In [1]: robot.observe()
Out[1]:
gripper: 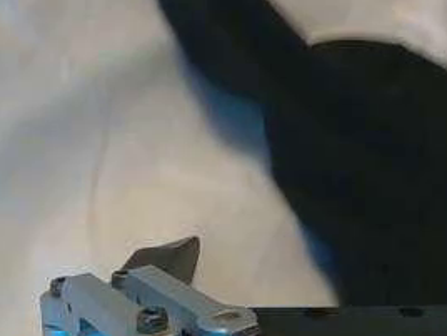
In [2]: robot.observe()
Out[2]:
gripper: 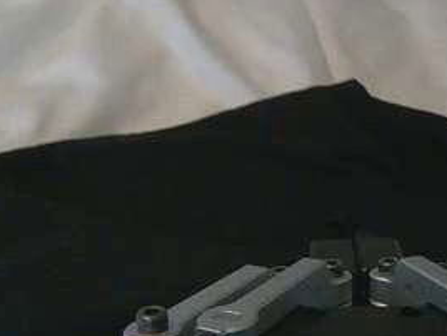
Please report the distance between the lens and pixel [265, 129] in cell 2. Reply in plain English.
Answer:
The depth is 31.6cm.
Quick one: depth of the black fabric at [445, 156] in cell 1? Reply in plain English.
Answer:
Approximately 34.2cm.
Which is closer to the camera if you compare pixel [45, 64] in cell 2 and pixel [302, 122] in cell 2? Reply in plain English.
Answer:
Pixel [302, 122] in cell 2 is nearer the lens.
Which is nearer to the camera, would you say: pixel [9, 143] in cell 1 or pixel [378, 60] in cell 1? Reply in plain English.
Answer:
Going with pixel [9, 143] in cell 1.
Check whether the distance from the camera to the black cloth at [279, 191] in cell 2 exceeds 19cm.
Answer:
yes
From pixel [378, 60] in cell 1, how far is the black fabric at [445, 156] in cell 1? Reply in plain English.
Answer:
It's about 7.7cm.
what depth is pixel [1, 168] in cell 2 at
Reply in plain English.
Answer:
Roughly 28.2cm.
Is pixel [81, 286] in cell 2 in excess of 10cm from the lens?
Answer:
yes
